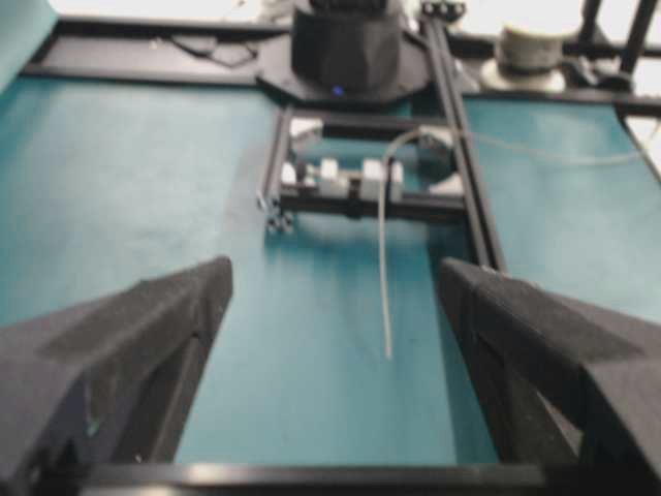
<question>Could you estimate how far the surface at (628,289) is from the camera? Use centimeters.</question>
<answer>51.2 cm</answer>
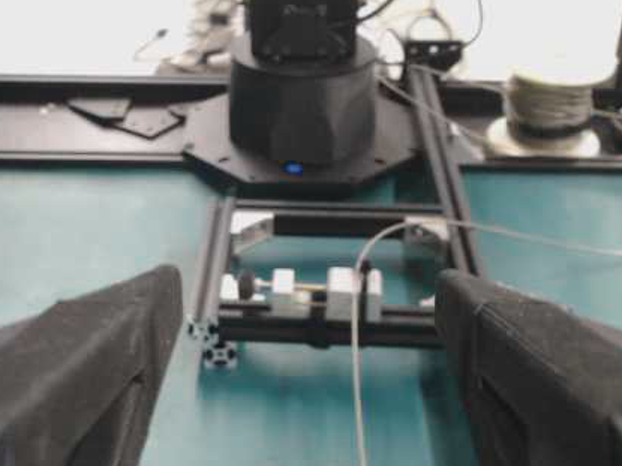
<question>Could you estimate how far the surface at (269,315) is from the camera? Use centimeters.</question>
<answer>57.9 cm</answer>
